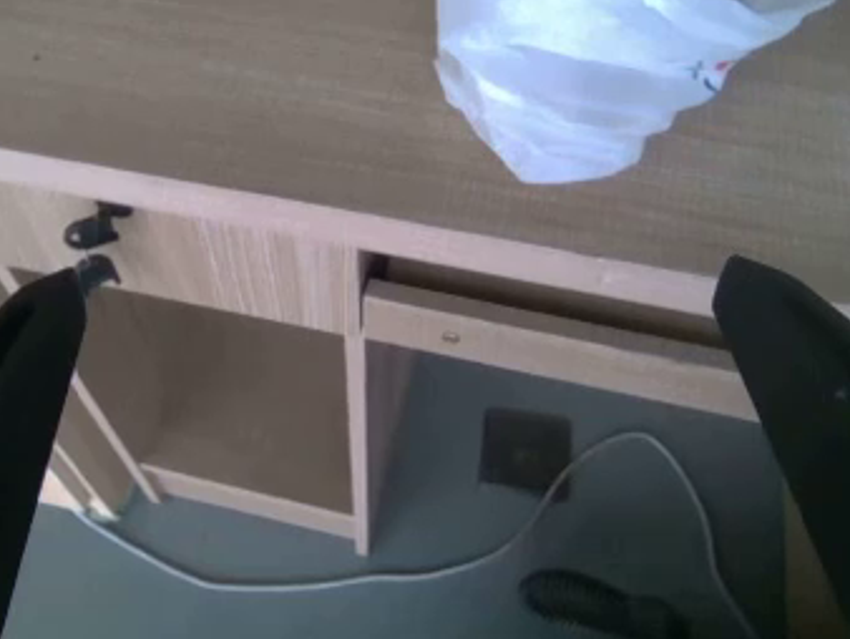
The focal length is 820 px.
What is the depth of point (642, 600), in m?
0.957
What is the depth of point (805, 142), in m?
0.415
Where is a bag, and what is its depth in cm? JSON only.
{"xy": [597, 11], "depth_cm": 31.7}
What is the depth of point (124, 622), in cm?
99.0
